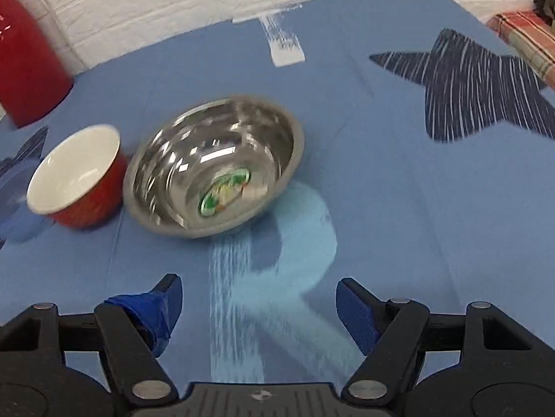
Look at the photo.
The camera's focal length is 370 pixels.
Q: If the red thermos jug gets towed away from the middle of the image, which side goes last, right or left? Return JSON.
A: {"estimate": "right"}
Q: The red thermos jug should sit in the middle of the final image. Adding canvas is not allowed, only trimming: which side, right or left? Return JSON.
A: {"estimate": "right"}
